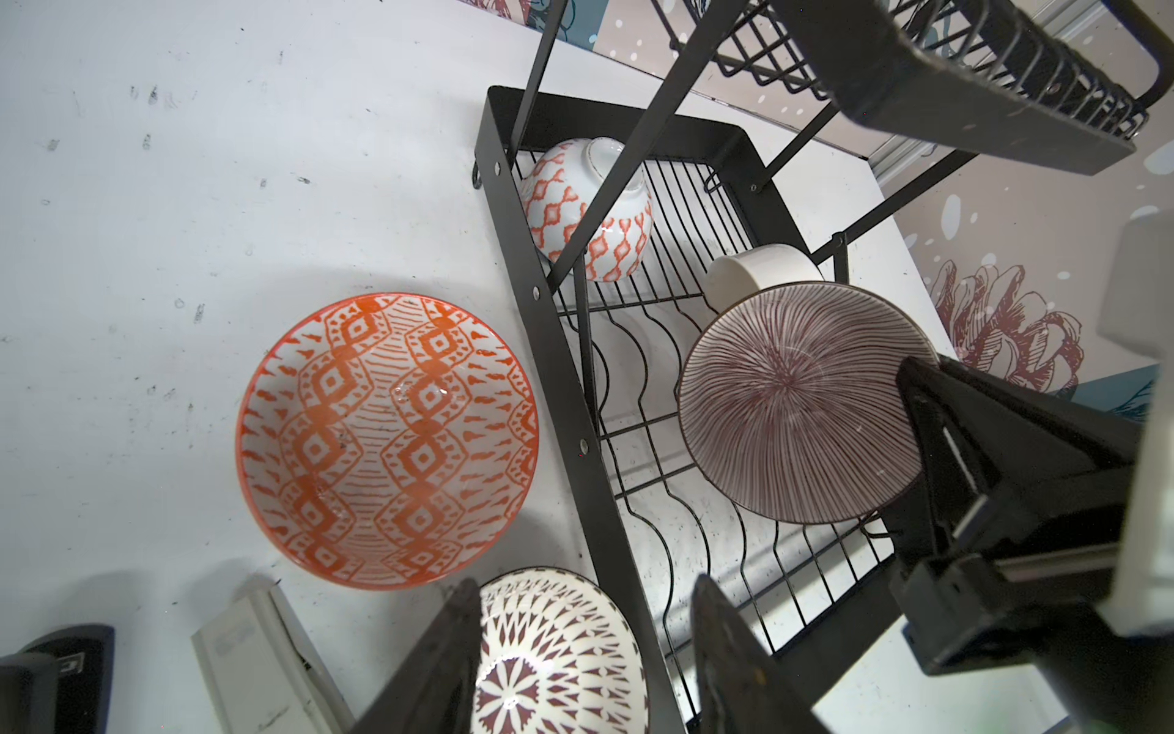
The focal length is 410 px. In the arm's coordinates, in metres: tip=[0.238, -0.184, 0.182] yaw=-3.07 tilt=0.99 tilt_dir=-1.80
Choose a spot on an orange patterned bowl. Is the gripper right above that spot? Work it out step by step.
Orange patterned bowl: at (389, 424)
Spot straight below the gripper: (457, 585)
Offset right in the picture ≈ -0.050 m
Offset up in the picture ≈ 0.071 m
Picture right, in the arm's axes = (cos(yaw), sin(yaw)) = (cos(-3.07), sin(-3.07)) = (-0.997, -0.072)
Picture up, in the arm's axes = (-sin(yaw), cos(yaw)) = (0.072, -0.997)
Move = offset right × picture right + offset up × picture up = -0.050 × (-0.997, -0.072) + 0.071 × (0.072, -0.997) = (0.055, -0.067) m
Goal = tip + move = (0.238, -0.184) + (0.055, -0.067) = (0.293, -0.251) m
Distance to move = √(0.055² + (-0.067)²) = 0.087 m
Lined up (within 0.02 m)? 0.087 ≥ 0.02, so no
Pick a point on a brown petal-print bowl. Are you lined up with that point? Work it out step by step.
Brown petal-print bowl: at (797, 432)
Spot straight below the gripper: (457, 585)
Offset right in the picture ≈ 0.160 m
Offset up in the picture ≈ 0.072 m
Picture right, in the arm's axes = (cos(yaw), sin(yaw)) = (cos(-3.07), sin(-3.07)) = (-0.997, -0.072)
Picture up, in the arm's axes = (-sin(yaw), cos(yaw)) = (0.072, -0.997)
Move = offset right × picture right + offset up × picture up = 0.160 × (-0.997, -0.072) + 0.072 × (0.072, -0.997) = (-0.154, -0.083) m
Goal = tip + move = (0.238, -0.184) + (-0.154, -0.083) = (0.084, -0.267) m
Distance to move = √((-0.154)² + (-0.083)²) = 0.175 m
Lined up (within 0.02 m)? 0.175 ≥ 0.02, so no
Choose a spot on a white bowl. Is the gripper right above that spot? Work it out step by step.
White bowl: at (560, 187)
Spot straight below the gripper: (457, 585)
Offset right in the picture ≈ 0.031 m
Offset up in the picture ≈ 0.237 m
Picture right, in the arm's axes = (cos(yaw), sin(yaw)) = (cos(-3.07), sin(-3.07)) = (-0.997, -0.072)
Picture up, in the arm's axes = (-sin(yaw), cos(yaw)) = (0.072, -0.997)
Move = offset right × picture right + offset up × picture up = 0.031 × (-0.997, -0.072) + 0.237 × (0.072, -0.997) = (-0.014, -0.239) m
Goal = tip + move = (0.238, -0.184) + (-0.014, -0.239) = (0.224, -0.423) m
Distance to move = √((-0.014)² + (-0.239)²) = 0.239 m
Lined up (within 0.02 m)? 0.239 ≥ 0.02, so no
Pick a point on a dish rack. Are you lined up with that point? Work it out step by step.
Dish rack: at (804, 579)
Spot straight below the gripper: (457, 585)
Offset right in the picture ≈ 0.269 m
Offset up in the picture ≈ 0.000 m
Picture right, in the arm's axes = (cos(yaw), sin(yaw)) = (cos(-3.07), sin(-3.07)) = (-0.997, -0.072)
Picture up, in the arm's axes = (-sin(yaw), cos(yaw)) = (0.072, -0.997)
Move = offset right × picture right + offset up × picture up = 0.269 × (-0.997, -0.072) + 0.000 × (0.072, -0.997) = (-0.268, -0.019) m
Goal = tip + move = (0.238, -0.184) + (-0.268, -0.019) = (-0.030, -0.203) m
Distance to move = √((-0.268)² + (-0.019)²) = 0.269 m
Lined up (within 0.02 m)? 0.269 ≥ 0.02, so no
